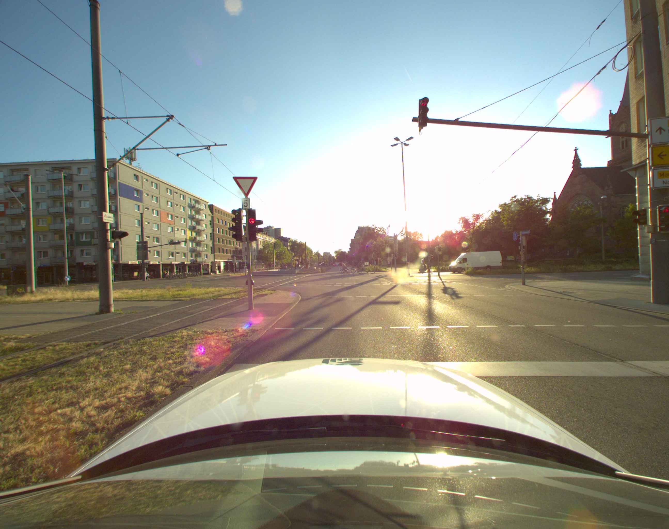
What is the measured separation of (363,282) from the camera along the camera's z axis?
20.5 meters

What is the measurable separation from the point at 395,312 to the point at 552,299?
7.40 metres

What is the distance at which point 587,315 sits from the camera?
701cm

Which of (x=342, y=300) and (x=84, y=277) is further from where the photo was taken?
(x=84, y=277)

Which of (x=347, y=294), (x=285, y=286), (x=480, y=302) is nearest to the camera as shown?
(x=480, y=302)

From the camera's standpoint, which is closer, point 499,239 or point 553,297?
point 553,297

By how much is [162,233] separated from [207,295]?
5099cm

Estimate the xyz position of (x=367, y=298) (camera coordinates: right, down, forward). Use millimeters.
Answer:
(1218, 1540, 10906)

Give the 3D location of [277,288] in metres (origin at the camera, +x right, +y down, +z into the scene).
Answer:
(-4.11, 1.71, 16.65)

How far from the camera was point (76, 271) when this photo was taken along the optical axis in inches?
1972

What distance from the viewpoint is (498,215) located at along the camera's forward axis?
185 ft

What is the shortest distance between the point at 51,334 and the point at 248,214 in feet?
19.0

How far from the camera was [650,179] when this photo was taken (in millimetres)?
7959

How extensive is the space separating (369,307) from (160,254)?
5894 centimetres

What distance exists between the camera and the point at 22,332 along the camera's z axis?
6465mm

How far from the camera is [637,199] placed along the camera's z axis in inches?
2356

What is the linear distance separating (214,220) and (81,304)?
232 feet

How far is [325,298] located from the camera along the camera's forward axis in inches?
439

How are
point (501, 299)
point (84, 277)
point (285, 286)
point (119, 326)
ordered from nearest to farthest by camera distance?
point (119, 326) → point (501, 299) → point (285, 286) → point (84, 277)

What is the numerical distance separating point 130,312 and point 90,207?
50.4 metres

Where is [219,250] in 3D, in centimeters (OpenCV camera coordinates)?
(-3735, -378, 7834)

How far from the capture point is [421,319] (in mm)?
6781

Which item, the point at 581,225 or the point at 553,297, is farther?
the point at 581,225
